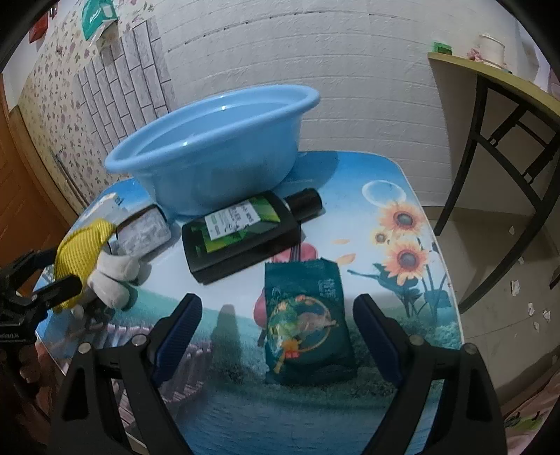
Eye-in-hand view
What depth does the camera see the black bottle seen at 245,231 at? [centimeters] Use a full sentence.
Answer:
Looking through the camera, the black bottle seen at 245,231 is about 16.1 centimeters away.
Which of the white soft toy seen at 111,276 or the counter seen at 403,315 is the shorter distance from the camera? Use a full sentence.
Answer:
Of the white soft toy seen at 111,276 and the counter seen at 403,315, the lower depth value goes to the counter.
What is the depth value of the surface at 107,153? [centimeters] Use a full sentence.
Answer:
The surface at 107,153 lies at roughly 83.8 centimeters from the camera.
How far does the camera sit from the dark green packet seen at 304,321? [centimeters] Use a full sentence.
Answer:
The camera sees the dark green packet seen at 304,321 at a depth of 11.8 centimeters.
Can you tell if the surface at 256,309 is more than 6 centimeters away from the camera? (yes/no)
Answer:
Yes.
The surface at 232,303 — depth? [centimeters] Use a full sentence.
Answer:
The range from the camera to the surface at 232,303 is 14.4 centimeters.
